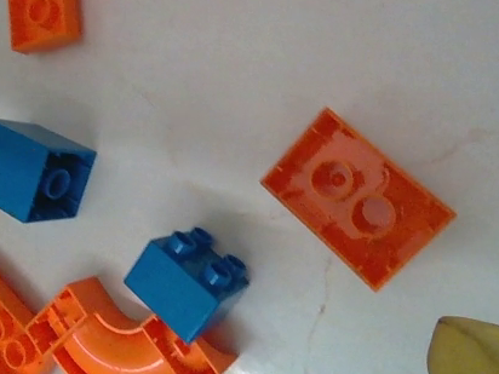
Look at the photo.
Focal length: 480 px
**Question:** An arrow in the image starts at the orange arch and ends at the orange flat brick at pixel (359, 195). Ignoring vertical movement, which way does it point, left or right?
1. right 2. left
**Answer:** 1

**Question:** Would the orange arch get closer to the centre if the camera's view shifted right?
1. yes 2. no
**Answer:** 2

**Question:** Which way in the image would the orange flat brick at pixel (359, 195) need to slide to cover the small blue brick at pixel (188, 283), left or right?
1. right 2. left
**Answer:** 2

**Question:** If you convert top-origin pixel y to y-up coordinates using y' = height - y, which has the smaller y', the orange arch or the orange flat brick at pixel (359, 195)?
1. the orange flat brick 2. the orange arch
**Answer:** 2

